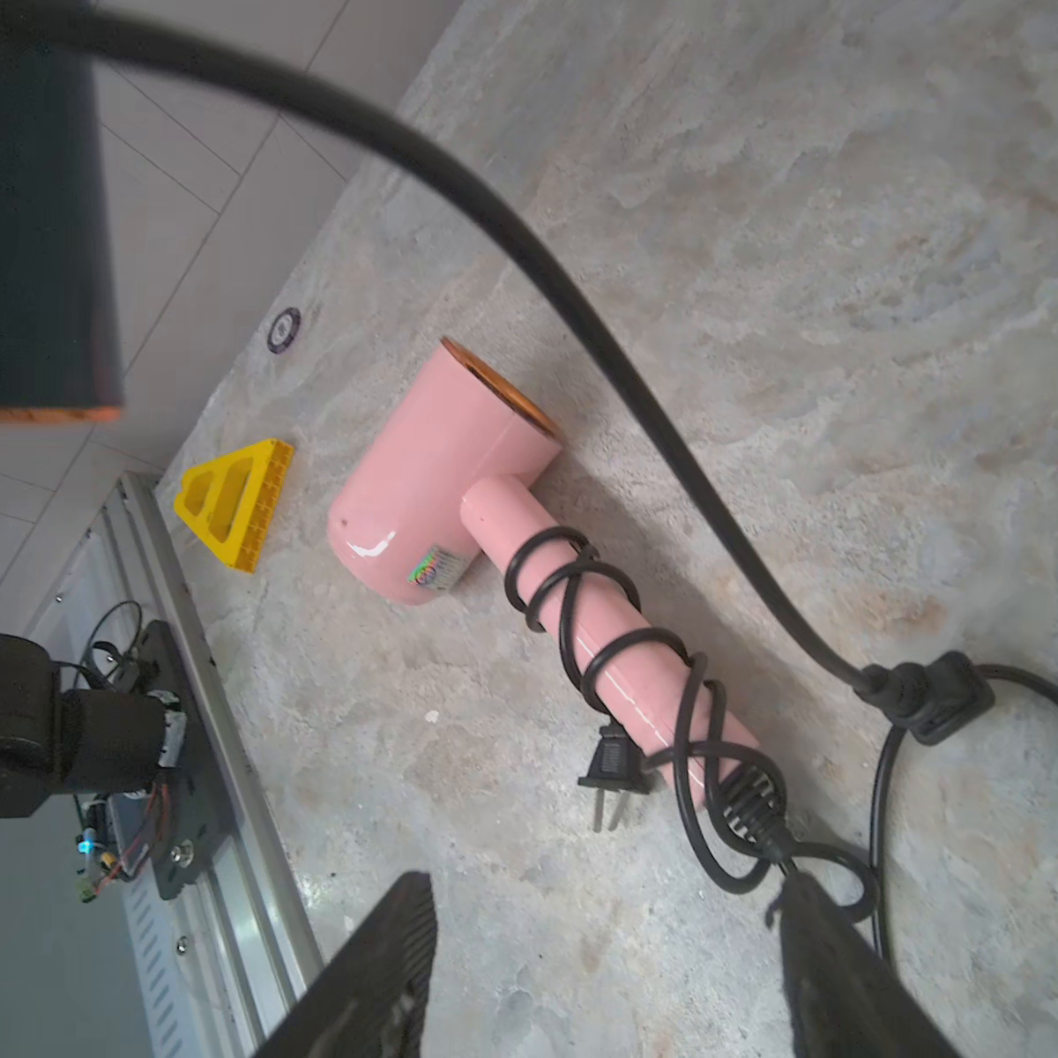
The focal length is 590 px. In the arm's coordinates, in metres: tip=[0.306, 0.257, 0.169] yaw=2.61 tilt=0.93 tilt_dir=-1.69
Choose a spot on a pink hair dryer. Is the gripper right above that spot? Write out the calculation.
Pink hair dryer: at (436, 501)
Spot straight below the gripper: (786, 850)
Gap right in the image ~ -0.138 m
Gap up in the image ~ 0.137 m
Image right, in the arm's axes = (cos(yaw), sin(yaw)) = (cos(2.61), sin(2.61)) = (-0.862, 0.507)
Image up, in the arm's axes = (-sin(yaw), cos(yaw)) = (-0.507, -0.862)
Move = gap right * image right + gap up * image up = -0.138 * (-0.862, 0.507) + 0.137 * (-0.507, -0.862) = (0.049, -0.188) m
Goal = tip + move = (0.306, 0.257) + (0.049, -0.188) = (0.355, 0.069) m
Distance to move = sqrt(0.049**2 + (-0.188)**2) = 0.194 m
Lined up (within 0.02 m)? 0.194 >= 0.02, so no
